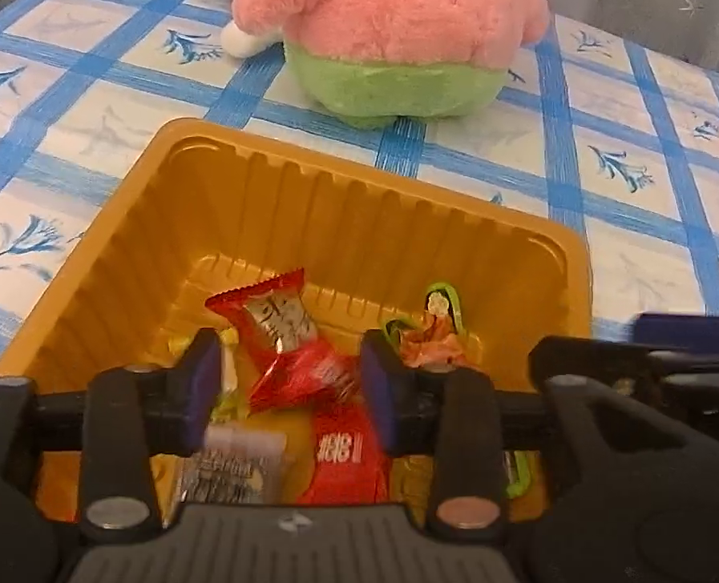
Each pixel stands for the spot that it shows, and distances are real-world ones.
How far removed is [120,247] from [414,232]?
0.13 m

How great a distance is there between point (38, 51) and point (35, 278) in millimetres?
221

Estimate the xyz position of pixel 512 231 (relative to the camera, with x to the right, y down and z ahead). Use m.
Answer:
(0.072, -0.027, 0.274)

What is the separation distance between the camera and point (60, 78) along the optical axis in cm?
36.5

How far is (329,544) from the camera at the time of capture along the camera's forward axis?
0.06m

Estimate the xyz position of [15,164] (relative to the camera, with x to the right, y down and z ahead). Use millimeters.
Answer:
(-206, -71, 311)

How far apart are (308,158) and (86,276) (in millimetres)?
115

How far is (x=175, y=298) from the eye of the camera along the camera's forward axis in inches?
11.10

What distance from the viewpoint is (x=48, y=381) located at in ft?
0.63

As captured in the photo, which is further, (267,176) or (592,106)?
(592,106)

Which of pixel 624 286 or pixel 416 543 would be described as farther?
pixel 624 286

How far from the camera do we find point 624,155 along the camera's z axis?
1.431ft

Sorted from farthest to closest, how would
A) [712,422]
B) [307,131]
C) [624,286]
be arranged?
[307,131]
[624,286]
[712,422]

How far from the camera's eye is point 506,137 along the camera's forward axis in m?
0.42

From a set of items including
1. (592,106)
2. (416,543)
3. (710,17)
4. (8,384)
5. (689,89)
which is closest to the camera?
(416,543)

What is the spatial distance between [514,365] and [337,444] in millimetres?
92

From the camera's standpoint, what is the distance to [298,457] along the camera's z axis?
0.815 ft

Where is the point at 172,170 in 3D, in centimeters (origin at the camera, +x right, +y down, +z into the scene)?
(-8.6, -5.5, 26.1)

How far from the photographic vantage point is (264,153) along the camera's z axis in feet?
0.88

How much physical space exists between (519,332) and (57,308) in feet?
0.67

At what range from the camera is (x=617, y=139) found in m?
0.45

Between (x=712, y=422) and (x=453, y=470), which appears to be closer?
(x=453, y=470)

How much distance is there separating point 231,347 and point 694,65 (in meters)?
0.69
